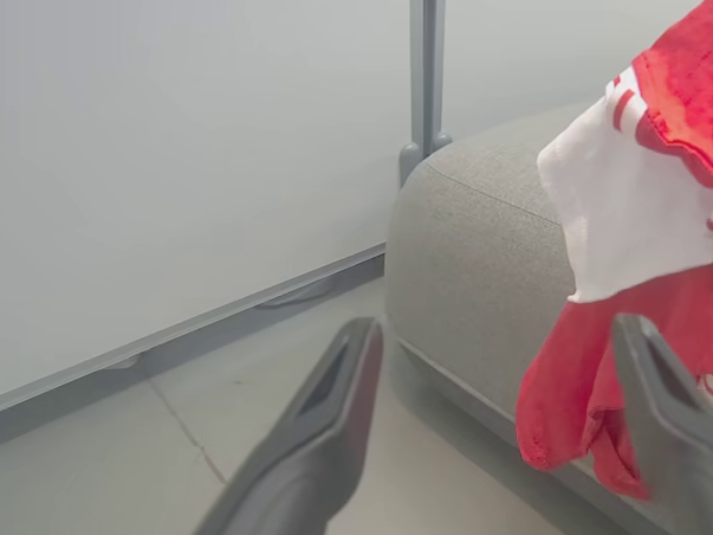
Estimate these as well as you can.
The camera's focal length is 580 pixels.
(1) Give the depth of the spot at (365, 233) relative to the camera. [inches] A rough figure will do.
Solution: 38 in.
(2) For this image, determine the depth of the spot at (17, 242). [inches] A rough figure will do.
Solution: 27 in.
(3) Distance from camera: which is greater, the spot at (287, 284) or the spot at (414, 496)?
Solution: The spot at (287, 284).
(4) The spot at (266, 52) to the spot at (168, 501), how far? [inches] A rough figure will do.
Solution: 20 in.
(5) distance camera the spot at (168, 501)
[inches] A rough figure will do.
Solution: 27 in.
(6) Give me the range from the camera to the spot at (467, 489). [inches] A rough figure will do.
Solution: 25 in.
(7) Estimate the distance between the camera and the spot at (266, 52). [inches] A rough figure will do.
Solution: 29 in.
